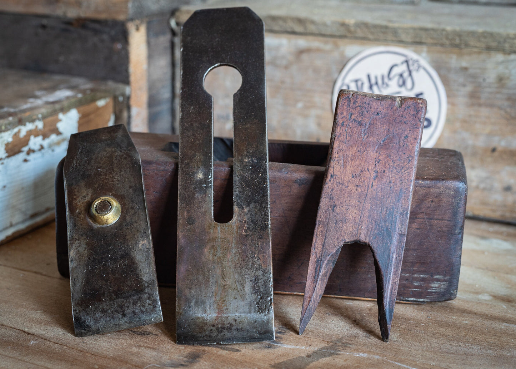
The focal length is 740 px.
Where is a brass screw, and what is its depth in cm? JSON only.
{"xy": [105, 211], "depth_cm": 36.5}
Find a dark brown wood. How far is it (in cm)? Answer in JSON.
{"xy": [301, 216], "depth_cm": 38.5}
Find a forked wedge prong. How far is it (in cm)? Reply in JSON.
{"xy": [367, 193], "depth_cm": 36.2}
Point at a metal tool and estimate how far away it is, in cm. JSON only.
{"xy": [243, 240], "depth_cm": 36.4}
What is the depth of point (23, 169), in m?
0.46
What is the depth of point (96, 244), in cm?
36.4
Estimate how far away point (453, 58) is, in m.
0.48
